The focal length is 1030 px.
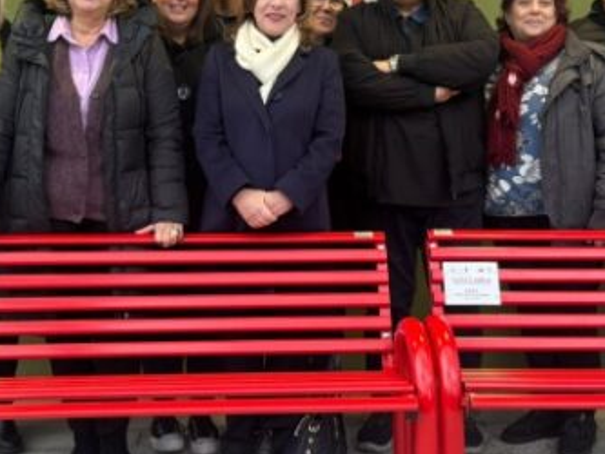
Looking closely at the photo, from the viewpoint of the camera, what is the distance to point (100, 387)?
319 centimetres

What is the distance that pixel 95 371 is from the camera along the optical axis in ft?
12.0

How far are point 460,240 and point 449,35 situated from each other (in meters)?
0.79

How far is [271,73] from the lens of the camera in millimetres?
3605

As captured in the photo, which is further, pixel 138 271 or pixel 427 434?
pixel 138 271

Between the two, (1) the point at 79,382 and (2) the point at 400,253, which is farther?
(2) the point at 400,253

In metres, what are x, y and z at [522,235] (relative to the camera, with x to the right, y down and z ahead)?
(0.78, 0.03, 3.66)

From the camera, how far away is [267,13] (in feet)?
11.9

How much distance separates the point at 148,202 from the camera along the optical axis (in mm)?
3637

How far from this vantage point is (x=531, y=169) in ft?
13.0

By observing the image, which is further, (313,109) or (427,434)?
(313,109)

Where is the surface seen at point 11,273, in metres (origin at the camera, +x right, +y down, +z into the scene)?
(-1.02, 0.16, 3.60)

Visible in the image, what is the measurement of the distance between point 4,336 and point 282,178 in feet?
4.22

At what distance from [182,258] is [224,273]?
152 millimetres

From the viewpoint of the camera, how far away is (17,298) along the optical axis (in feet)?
11.4

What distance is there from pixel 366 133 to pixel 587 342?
115cm

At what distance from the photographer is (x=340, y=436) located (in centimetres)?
369

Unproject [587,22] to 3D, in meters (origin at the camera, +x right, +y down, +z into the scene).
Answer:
(1.22, -0.87, 4.38)

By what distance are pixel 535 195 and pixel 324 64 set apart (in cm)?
99

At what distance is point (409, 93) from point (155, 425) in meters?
1.69

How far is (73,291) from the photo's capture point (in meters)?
3.69
